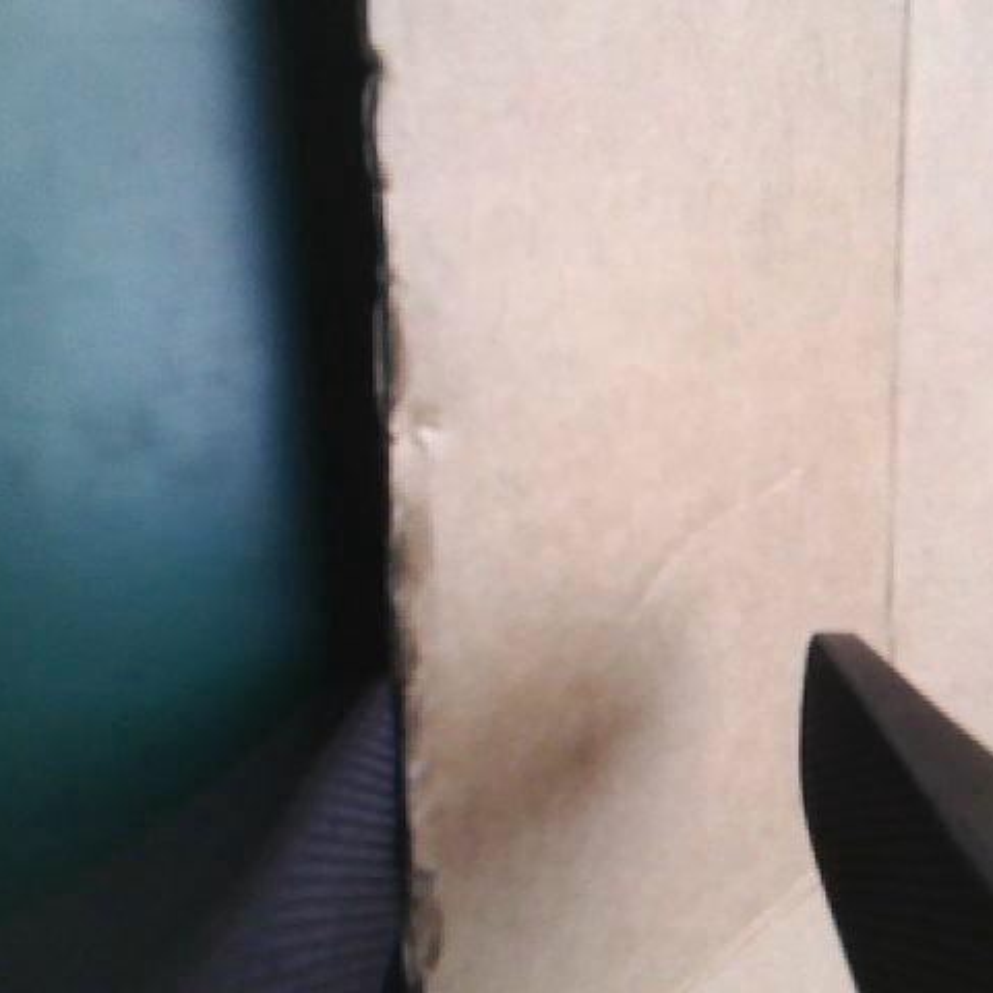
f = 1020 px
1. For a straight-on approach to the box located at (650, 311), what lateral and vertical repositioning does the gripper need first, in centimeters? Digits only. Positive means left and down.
(-0.5, -4.3)
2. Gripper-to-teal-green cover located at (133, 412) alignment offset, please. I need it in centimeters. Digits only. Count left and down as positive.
(4.4, -4.2)
